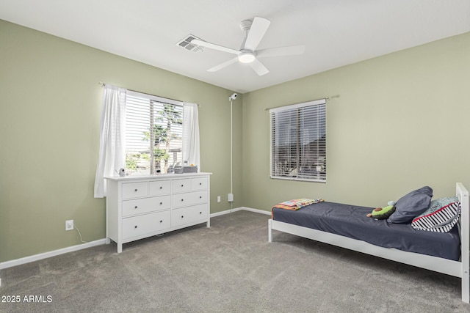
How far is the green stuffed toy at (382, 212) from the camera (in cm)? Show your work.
Edge pixels: (366, 216), (395, 209)
Physical span ~ 33.3 cm
Span in pixels = sqrt((395 - 366)**2 + (216 - 209)**2) = 30 px
Focal length ~ 230 px
Distance = focal length * physical span / span in pixels = 230 * 33.3 / 30 = 255.3 cm
